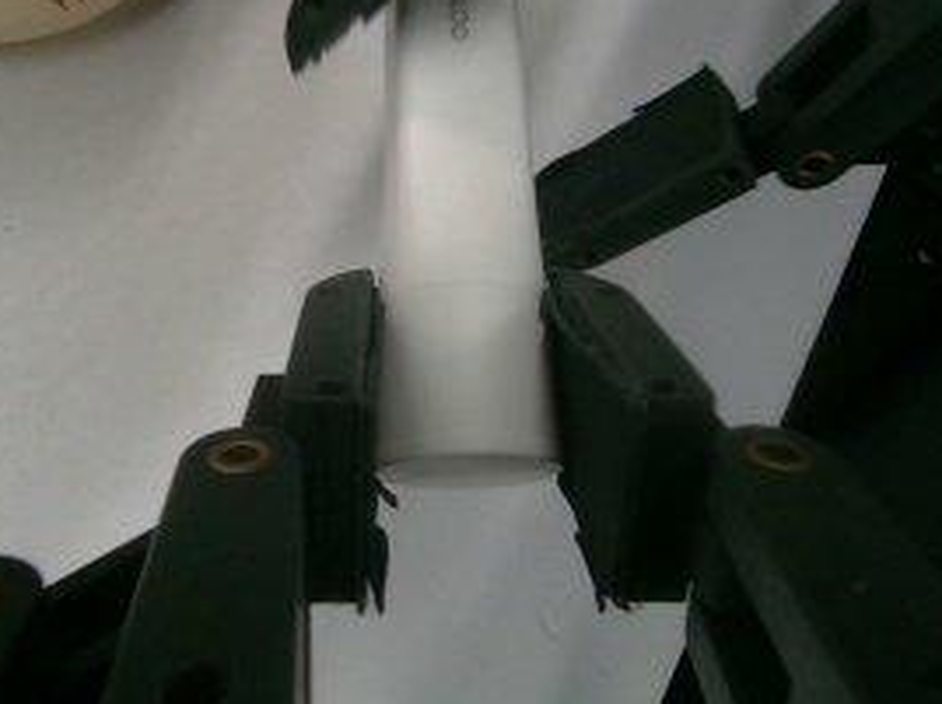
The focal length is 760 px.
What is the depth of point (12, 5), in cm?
15.1
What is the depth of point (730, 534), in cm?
6.4
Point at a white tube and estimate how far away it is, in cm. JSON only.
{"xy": [467, 436], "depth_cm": 7.7}
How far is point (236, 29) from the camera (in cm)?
18.3
